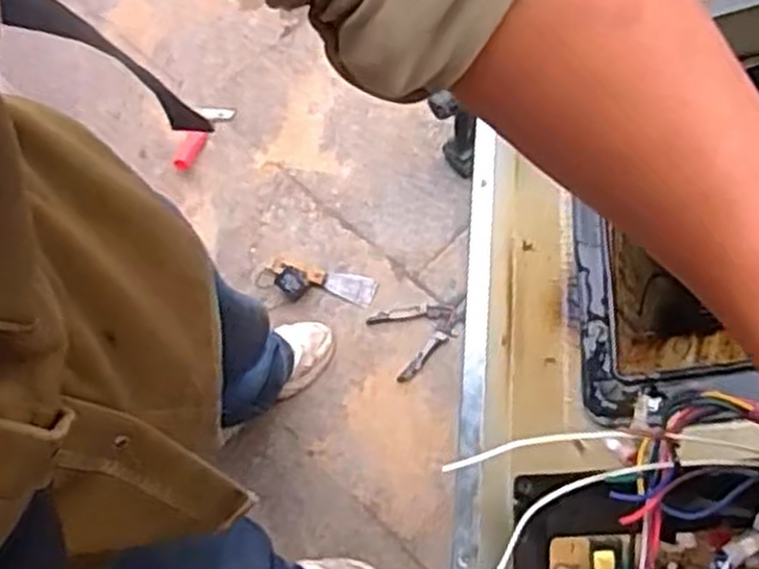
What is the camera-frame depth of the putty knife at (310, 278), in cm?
135.5
